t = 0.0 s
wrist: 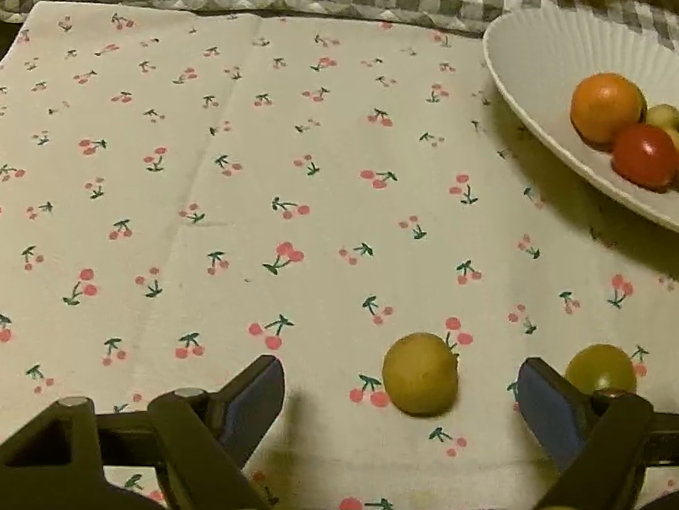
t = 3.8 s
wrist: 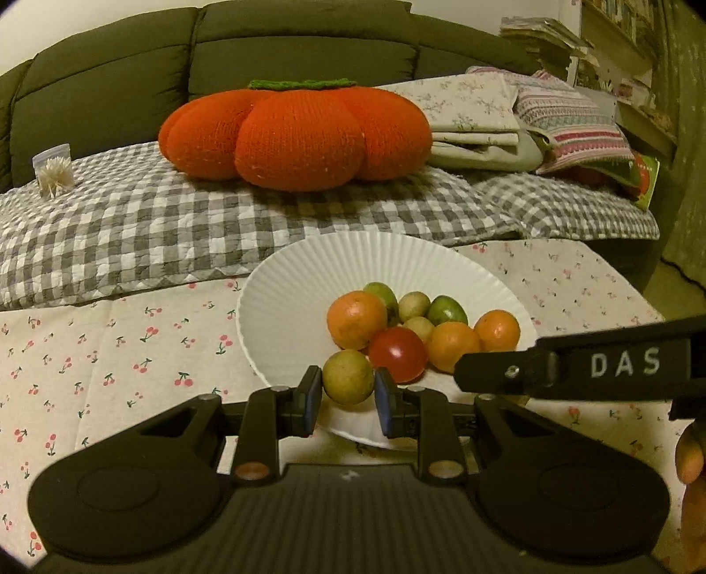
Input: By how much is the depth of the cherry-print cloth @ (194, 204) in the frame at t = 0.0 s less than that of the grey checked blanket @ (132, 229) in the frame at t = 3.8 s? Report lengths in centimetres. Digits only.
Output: 4.3
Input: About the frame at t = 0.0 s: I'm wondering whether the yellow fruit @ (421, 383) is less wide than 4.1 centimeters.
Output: yes
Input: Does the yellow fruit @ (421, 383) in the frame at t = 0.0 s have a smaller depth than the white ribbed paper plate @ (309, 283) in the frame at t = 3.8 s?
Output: yes
